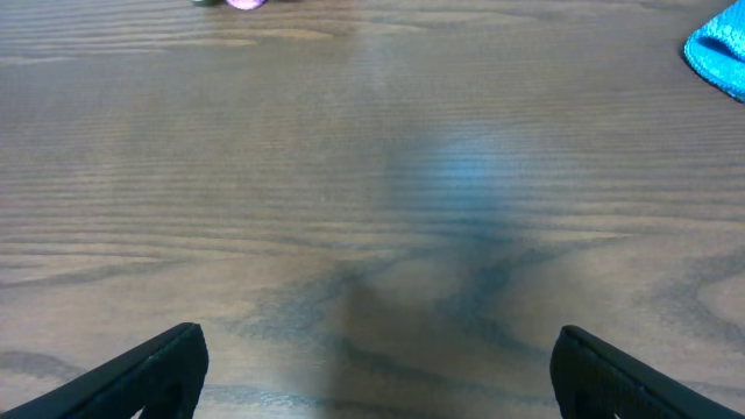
**How far would the fingers have to move in a straight line to touch the blue cloth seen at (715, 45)?
A: 62 cm B: 31 cm**
B

